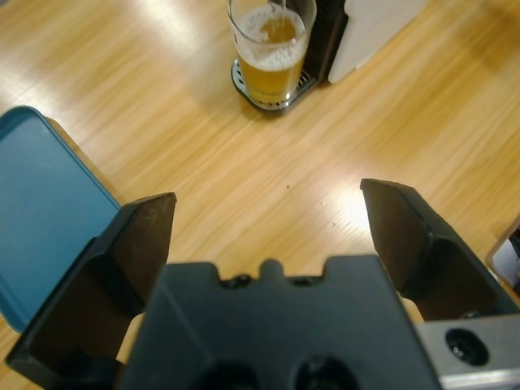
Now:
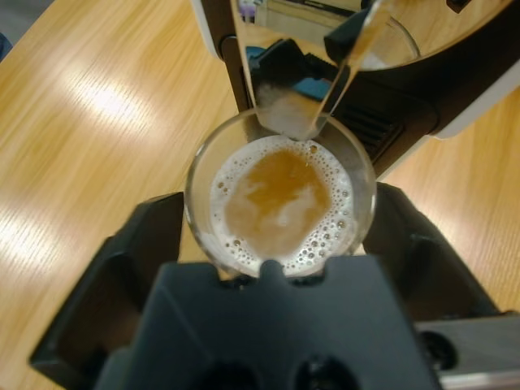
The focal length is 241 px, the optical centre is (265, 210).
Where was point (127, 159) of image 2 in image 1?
[190, 14]
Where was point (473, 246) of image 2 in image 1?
[378, 143]
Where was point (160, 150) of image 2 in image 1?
[213, 16]
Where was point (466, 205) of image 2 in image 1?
[387, 120]
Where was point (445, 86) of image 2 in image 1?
out of view
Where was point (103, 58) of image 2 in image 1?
out of view
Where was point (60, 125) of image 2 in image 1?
out of view
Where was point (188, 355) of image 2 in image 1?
on the gripper
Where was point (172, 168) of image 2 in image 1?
[216, 30]
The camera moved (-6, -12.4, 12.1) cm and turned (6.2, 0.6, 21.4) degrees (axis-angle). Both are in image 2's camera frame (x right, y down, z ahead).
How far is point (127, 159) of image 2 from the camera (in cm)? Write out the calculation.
In image 1: (190, 14)
Lens distortion: small
Without the rotation = (190, 14) rotated by (-6.2, -0.6, -21.4) degrees = (135, 90)
Shift in y = 90 − 159 = -69 px
Pixels from centre = 90 − 210 = -120 px
Depth = (focal length × move down − pixels from centre × move ahead) / shift = (241 × (-12.4) − (-120) × 12.1) / (-69) = (-2988.4 − (-1452)) / (-69) = -1536.4 / (-69) = 22.3 cm
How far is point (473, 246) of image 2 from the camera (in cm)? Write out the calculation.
In image 1: (378, 143)
Lens distortion: small
Without the rotation = (378, 143) rotated by (-6.2, -0.6, -21.4) degrees = (345, 136)
Shift in x = 345 − 473 = -128 px
Pixels from centre = 345 − 265 = 80 px
Depth = (focal length × move right − pixels from centre × move ahead) / shift = (241 × (-6) − 80 × 12.1) / (-128) = (-1446 − 968) / (-128) = -2414 / (-128) = 18.9 cm
